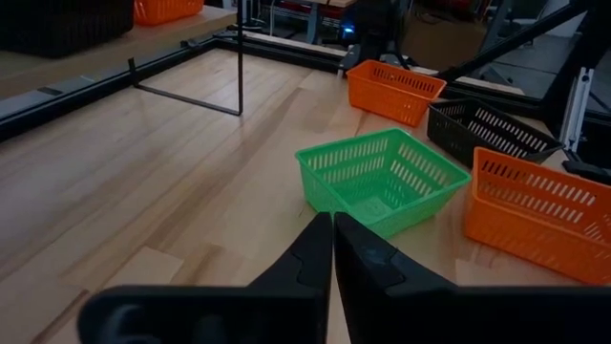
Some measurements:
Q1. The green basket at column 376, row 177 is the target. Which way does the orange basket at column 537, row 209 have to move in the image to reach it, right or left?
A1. left

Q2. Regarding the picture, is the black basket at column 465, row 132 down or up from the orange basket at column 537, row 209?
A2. up

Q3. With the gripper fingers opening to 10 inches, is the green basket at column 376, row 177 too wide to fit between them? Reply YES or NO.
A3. NO

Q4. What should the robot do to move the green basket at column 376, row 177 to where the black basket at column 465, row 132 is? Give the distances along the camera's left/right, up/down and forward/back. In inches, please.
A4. right: 5.4 inches, up: 2.5 inches and forward: 1.7 inches

